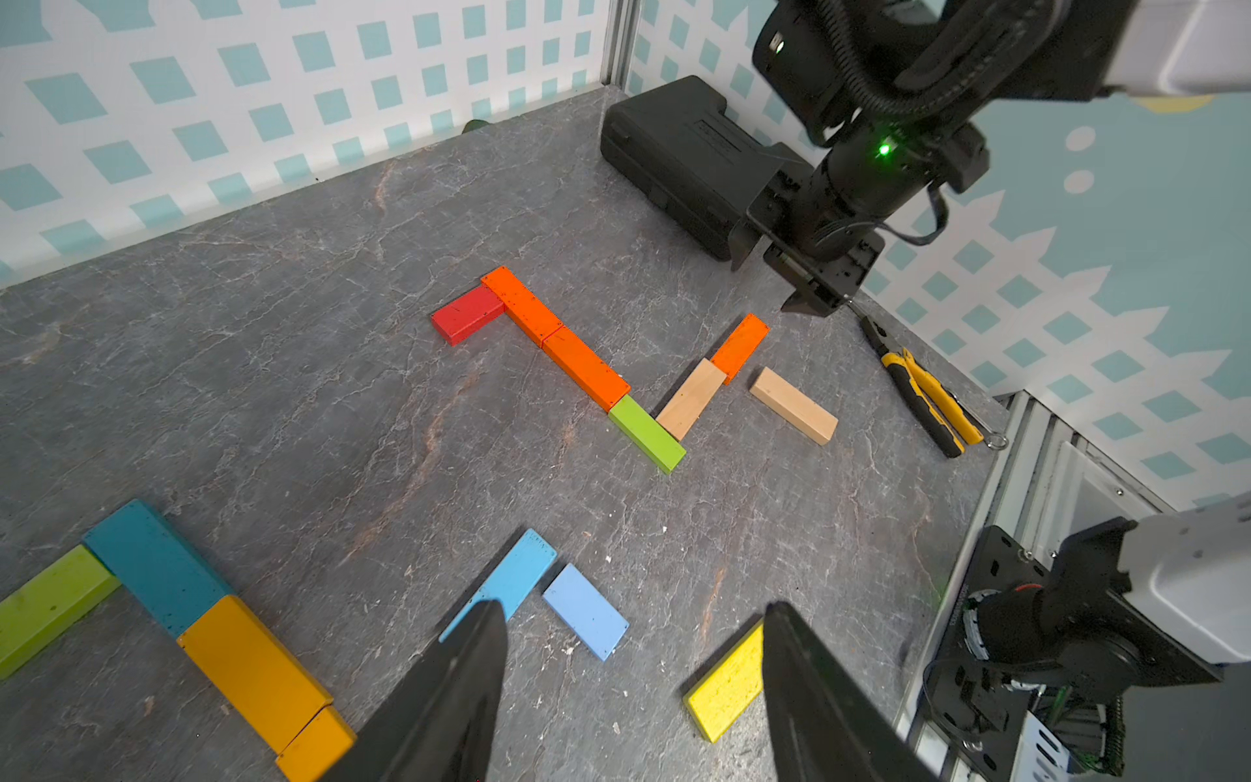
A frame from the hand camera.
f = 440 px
Of the yellow block @ <262, 680> and the green block @ <640, 427>, which sits deeper in the scene?
the green block

Give me a length estimate for the yellow block @ <262, 680>. Measure in centimeters.
8.9 centimeters

Quick one: depth of the slate-blue block @ <132, 541> in centimeters?
27.1 centimeters

